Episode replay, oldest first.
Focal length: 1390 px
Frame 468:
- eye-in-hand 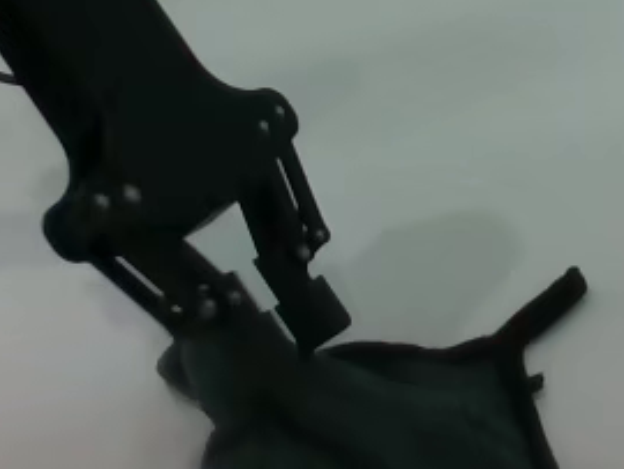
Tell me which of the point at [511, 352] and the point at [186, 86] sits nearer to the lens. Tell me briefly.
It looks like the point at [186, 86] is nearer.
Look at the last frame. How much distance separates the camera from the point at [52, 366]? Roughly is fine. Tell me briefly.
Somewhere near 503 millimeters.
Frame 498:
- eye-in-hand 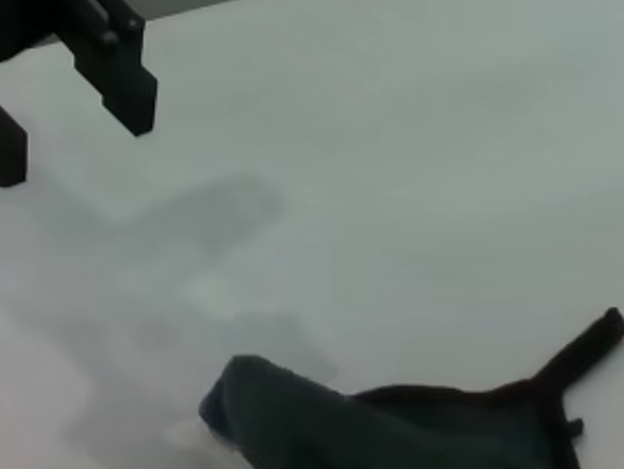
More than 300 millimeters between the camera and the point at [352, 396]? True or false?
true
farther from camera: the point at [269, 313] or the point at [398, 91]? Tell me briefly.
The point at [398, 91] sits farther back.
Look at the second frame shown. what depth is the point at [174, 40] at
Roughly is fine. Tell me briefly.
The point at [174, 40] sits about 772 millimeters away.
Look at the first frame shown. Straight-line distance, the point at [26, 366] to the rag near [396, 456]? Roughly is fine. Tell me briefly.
Estimated: 157 millimeters.
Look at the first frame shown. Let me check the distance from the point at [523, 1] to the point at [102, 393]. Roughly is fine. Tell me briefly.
345 millimeters or so.
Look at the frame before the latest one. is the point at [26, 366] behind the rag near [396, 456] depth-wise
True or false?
true
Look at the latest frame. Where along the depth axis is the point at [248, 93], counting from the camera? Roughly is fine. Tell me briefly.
Close to 705 millimeters.
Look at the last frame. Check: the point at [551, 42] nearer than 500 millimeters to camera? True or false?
false
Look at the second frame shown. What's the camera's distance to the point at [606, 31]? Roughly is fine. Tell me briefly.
Estimated at 713 millimeters.
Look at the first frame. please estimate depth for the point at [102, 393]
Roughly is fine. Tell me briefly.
Its depth is about 485 millimeters.
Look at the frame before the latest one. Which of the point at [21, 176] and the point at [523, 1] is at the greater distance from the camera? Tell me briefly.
The point at [523, 1] is more distant.
